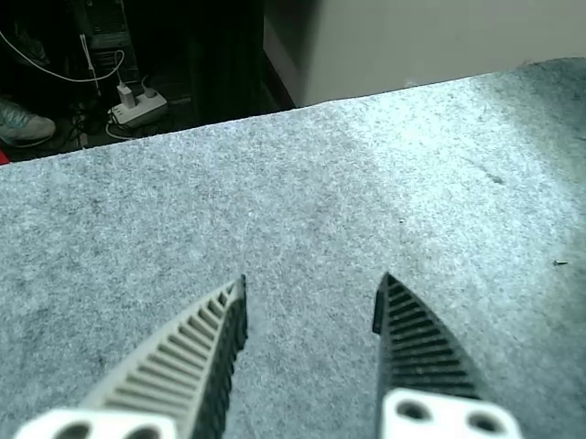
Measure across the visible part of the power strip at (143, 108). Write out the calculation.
Actual size ≈ 13.5 cm
Endpoints: (117, 121), (165, 99)
Size in pixels = √((165 - 117)² + (121 - 99)²) = 53 px
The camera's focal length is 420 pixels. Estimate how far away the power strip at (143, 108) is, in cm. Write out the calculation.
Depth = focal length · actual size / size in pixels = 420 · 13.5 / 53 = 107.0 cm
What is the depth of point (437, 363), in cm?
8.9
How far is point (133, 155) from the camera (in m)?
0.275
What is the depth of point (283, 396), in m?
0.214
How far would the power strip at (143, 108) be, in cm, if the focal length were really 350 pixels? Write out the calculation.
Depth = focal length · actual size / size in pixels = 350 · 13.5 / 53 = 89.2 cm
